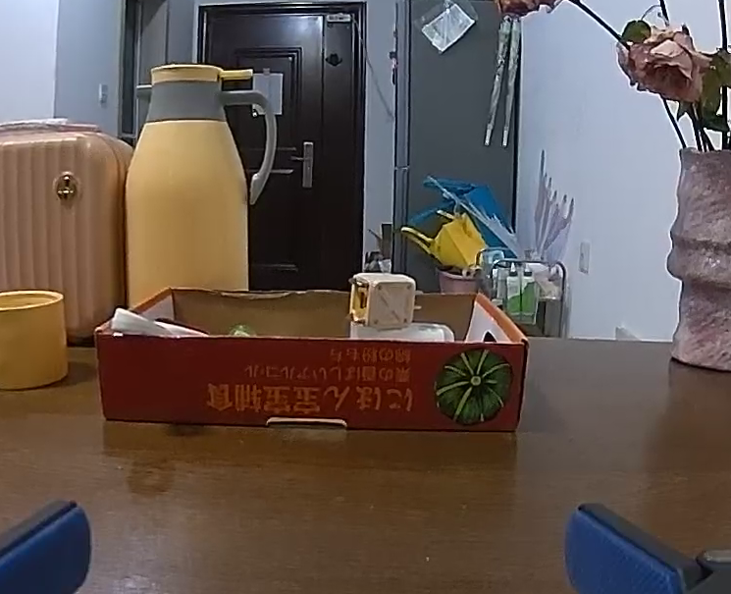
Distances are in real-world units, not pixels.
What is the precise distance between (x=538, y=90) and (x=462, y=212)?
1.960ft

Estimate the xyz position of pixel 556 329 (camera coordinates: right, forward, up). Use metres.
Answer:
(0.625, 2.334, -0.102)

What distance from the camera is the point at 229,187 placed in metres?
0.78

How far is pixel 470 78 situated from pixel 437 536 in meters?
3.11

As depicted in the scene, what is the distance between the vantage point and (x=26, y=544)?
0.10 metres

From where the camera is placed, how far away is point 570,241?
230.8cm

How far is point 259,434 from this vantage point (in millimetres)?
532

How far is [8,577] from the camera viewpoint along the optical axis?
0.09 meters

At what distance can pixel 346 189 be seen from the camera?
501.4cm

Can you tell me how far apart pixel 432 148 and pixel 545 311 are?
4.109 ft

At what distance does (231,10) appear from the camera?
15.925ft

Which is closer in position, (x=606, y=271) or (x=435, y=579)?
(x=435, y=579)

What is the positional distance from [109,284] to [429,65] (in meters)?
2.74

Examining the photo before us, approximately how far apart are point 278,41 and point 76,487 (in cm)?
487.2

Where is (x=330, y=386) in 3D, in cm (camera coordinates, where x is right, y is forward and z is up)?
(-2.6, 54.0, -6.6)

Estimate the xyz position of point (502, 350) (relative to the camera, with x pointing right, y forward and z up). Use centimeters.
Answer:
(10.2, 53.7, -3.9)

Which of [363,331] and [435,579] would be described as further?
[363,331]

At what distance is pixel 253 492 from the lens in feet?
1.43

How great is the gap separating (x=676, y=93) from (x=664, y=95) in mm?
13

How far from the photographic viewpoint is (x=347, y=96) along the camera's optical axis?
4.92 m

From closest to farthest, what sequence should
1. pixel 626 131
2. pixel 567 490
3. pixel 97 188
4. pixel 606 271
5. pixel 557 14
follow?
pixel 567 490, pixel 97 188, pixel 626 131, pixel 606 271, pixel 557 14

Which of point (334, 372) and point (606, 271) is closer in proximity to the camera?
point (334, 372)

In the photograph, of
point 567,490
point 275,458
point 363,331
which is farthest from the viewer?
point 363,331
